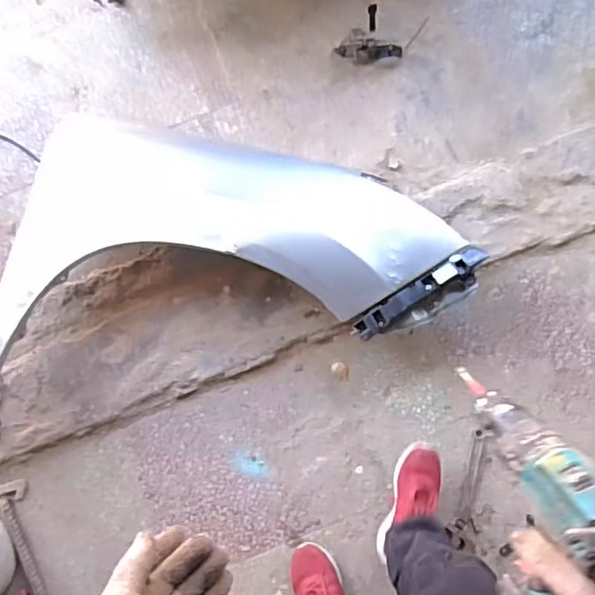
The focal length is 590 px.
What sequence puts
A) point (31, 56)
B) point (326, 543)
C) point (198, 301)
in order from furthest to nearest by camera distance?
point (31, 56) → point (198, 301) → point (326, 543)

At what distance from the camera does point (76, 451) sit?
141.3 cm

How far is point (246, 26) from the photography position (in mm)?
1633

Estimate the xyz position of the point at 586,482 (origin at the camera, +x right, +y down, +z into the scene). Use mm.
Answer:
(192, 124, 379)

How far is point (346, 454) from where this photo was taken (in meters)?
1.386

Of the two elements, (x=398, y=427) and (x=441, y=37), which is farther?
(x=441, y=37)

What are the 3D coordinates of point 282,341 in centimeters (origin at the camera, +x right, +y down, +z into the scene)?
(-3.7, 11.3, 143.5)

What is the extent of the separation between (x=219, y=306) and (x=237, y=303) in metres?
0.046

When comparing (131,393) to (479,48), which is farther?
(479,48)

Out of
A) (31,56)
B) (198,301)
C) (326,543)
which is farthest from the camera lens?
(31,56)

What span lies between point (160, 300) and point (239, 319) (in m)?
0.202

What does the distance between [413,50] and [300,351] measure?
32.94 inches

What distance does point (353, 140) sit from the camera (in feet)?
5.050

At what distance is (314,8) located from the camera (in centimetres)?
161.7

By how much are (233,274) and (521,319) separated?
28.23 inches

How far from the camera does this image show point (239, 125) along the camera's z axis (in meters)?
1.576

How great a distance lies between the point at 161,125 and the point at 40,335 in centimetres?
62.5

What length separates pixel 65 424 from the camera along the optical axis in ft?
4.652

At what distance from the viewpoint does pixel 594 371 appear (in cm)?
138.3

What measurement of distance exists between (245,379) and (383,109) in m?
0.778

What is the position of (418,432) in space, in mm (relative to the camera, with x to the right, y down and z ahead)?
(290, 328, 1384)

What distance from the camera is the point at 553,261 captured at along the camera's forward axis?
1.443 m
